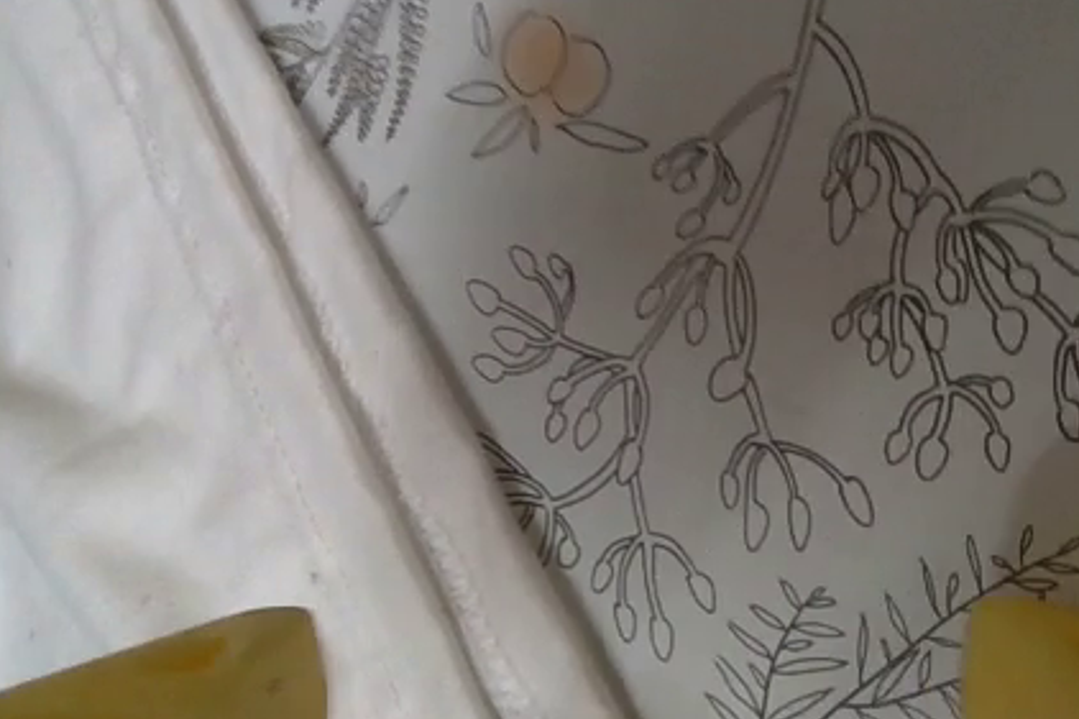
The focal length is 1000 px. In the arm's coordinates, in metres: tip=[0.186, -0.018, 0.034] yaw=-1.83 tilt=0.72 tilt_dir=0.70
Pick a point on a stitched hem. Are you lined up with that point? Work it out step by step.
Stitched hem: pixel (269, 298)
Where the gripper would land, going straight down: (763, 573)
Offset right in the image ~ -0.087 m
Offset up in the image ~ 0.029 m
Image right, in the arm's axes = (cos(yaw), sin(yaw)) = (cos(-1.83), sin(-1.83)) = (-0.256, -0.967)
Image up, in the arm's axes = (-sin(yaw), cos(yaw)) = (0.967, -0.256)
Move = offset right * image right + offset up * image up = -0.087 * (-0.256, -0.967) + 0.029 * (0.967, -0.256) = (0.050, 0.077) m
Goal = tip + move = (0.186, -0.018) + (0.050, 0.077) = (0.236, 0.059) m
Length of the move = sqrt(0.050**2 + 0.077**2) = 0.092 m
Lined up (within 0.02 m)? 0.092 >= 0.02, so no
